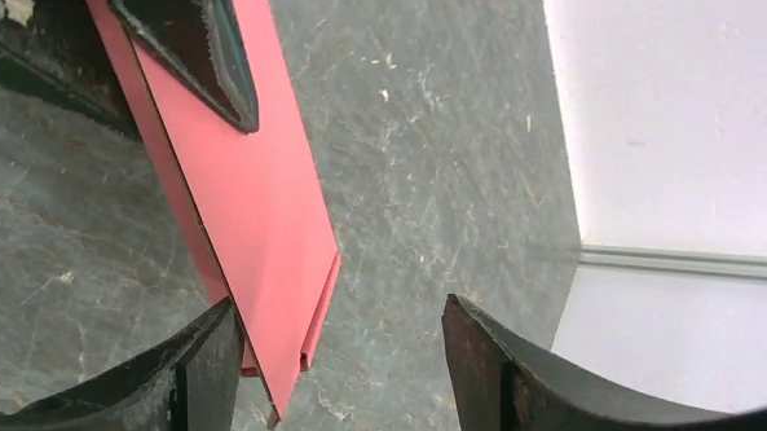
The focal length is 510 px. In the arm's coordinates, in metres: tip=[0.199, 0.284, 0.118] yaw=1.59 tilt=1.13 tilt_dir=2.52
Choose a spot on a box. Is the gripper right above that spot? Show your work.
Box: at (243, 194)
Going straight down, the gripper lands at: (279, 299)
Gap right in the picture ≈ -0.016 m
Gap up in the picture ≈ 0.033 m
Picture right, in the arm's axes = (cos(yaw), sin(yaw)) = (cos(1.59), sin(1.59)) = (-0.019, 1.000)
Picture up, in the arm's axes = (-sin(yaw), cos(yaw)) = (-1.000, -0.019)
Move = gap right × picture right + gap up × picture up = -0.016 × (-0.019, 1.000) + 0.033 × (-1.000, -0.019) = (-0.033, -0.017) m
New position = tip + move = (0.199, 0.284) + (-0.033, -0.017) = (0.166, 0.267) m
Length of the move = √((-0.033)² + (-0.017)²) = 0.037 m
Lined up (within 0.02 m)? 0.037 ≥ 0.02, so no
